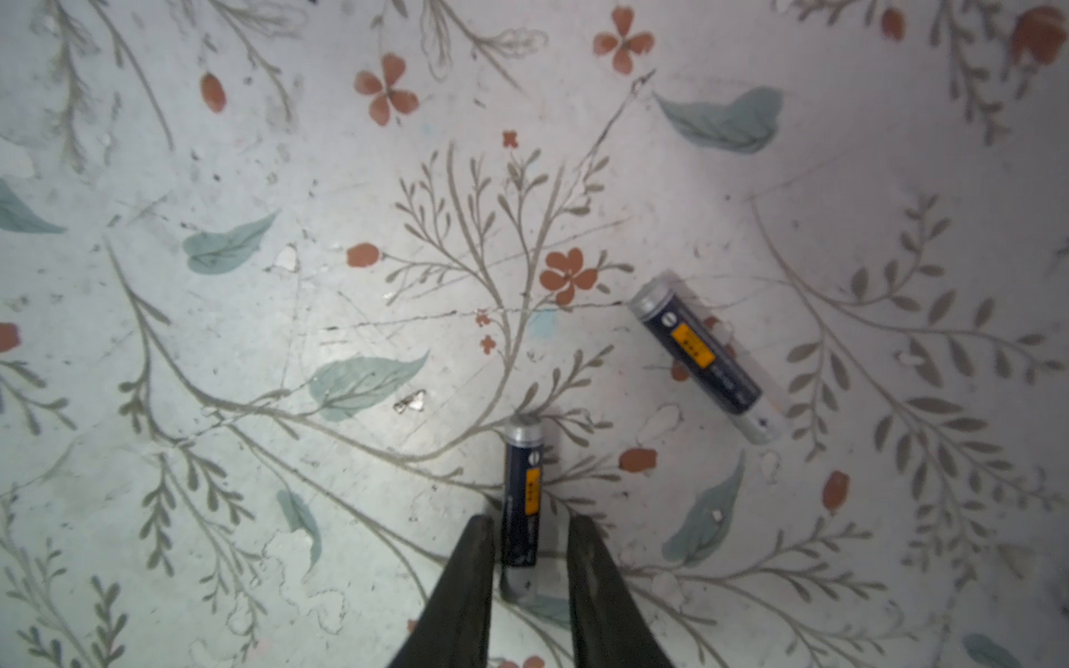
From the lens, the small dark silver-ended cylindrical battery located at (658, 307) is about 81 mm away.
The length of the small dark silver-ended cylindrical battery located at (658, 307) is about 48 mm.
